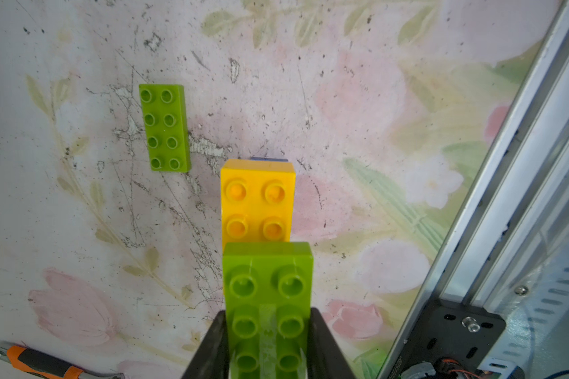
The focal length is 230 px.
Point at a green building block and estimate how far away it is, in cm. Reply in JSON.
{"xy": [161, 98], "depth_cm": 16.8}
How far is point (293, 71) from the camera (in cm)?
16.7
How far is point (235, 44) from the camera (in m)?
0.165
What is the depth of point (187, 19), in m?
0.162
